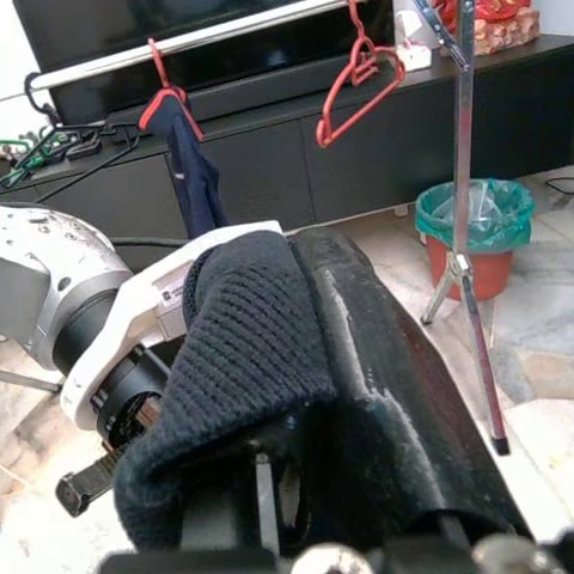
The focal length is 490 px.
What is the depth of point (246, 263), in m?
0.071
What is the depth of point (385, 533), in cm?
6.6
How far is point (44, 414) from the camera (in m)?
1.187
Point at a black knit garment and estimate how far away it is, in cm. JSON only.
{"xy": [249, 364], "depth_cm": 7.0}
